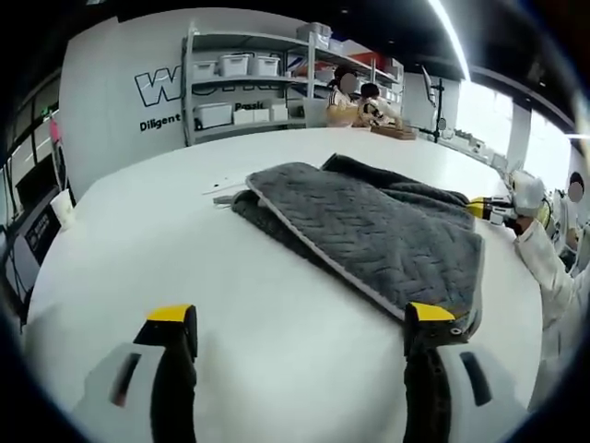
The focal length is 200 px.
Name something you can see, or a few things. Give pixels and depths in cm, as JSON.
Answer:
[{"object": "grey towel", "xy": [373, 226], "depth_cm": 20.3}, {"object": "white table", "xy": [166, 231], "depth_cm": 22.8}]

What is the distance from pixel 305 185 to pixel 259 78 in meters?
2.086

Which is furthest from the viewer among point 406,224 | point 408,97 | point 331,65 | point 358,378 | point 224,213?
point 408,97

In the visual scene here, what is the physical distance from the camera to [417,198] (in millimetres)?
285

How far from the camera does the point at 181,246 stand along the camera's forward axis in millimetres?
204

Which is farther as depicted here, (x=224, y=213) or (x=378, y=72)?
(x=378, y=72)

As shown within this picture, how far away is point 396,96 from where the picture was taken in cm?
349.7

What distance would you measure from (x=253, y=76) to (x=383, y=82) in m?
3.833

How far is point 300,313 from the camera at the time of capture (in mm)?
144

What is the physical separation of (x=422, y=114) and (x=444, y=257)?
637.2cm

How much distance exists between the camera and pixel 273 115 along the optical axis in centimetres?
229.6

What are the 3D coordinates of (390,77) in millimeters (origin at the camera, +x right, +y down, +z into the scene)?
(1977, -3095, 3006)

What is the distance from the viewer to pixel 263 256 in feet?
0.652

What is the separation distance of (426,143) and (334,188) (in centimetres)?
141.7

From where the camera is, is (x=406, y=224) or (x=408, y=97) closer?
(x=406, y=224)

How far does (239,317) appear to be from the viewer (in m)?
0.137

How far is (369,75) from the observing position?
3019mm

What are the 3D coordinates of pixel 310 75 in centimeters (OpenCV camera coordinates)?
(14.5, -184.7, 195.4)
